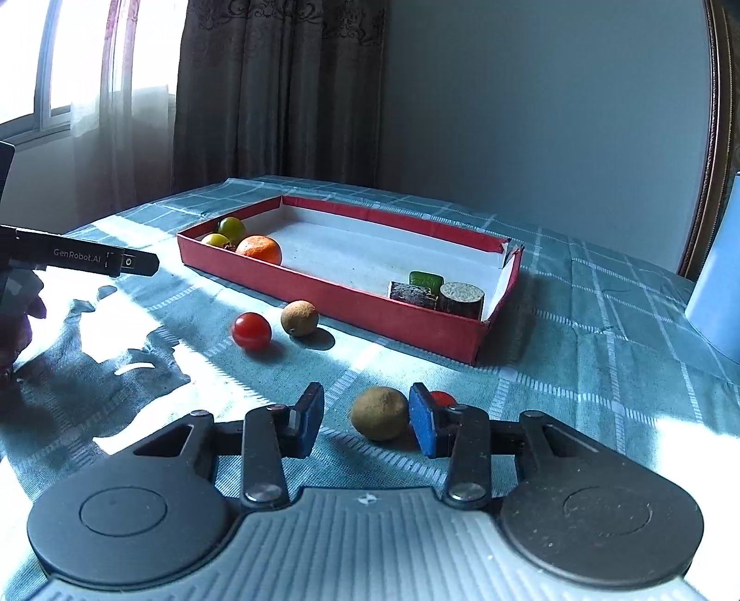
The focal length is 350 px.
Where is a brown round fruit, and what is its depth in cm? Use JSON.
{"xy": [299, 318], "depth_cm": 23.1}
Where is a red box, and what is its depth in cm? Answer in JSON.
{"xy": [360, 247], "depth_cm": 38.8}
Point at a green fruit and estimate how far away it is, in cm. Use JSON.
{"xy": [232, 228], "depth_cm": 35.6}
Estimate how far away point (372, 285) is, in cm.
31.4
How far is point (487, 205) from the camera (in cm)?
113.3
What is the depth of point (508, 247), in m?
0.355
